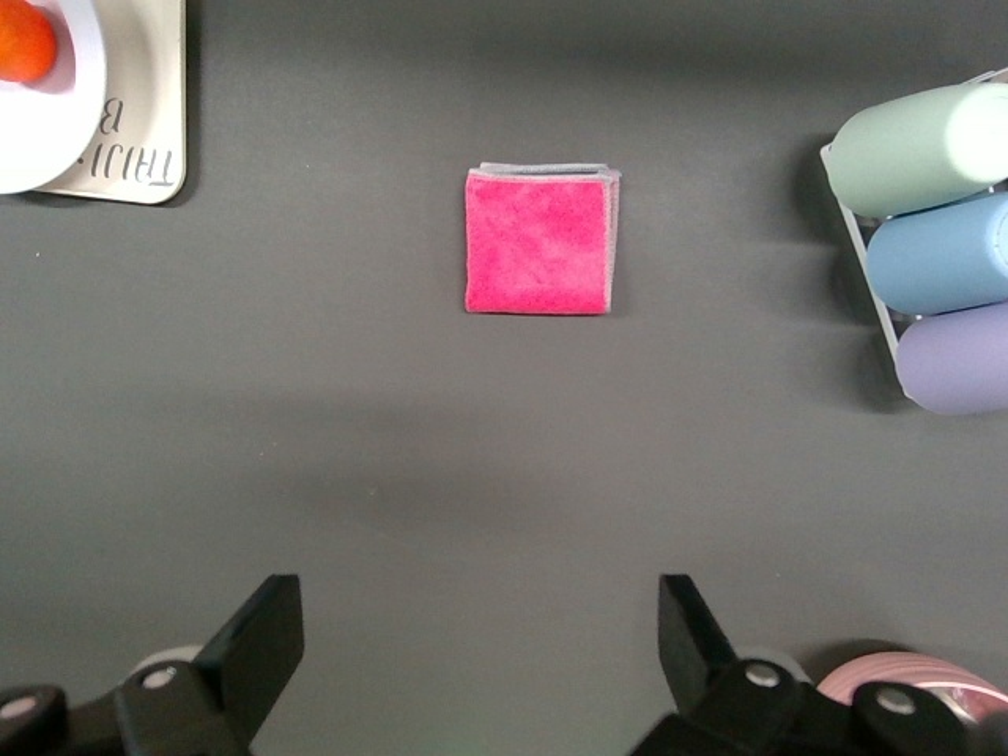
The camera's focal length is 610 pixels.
Prompt: To hold on to the fruit at (40,59) with a single half-width crop, which side should I cut away, left or right?
Response: right

Prompt: Which way should the gripper drift, right or left, to bump into the fruit at (40,59)?
Response: left

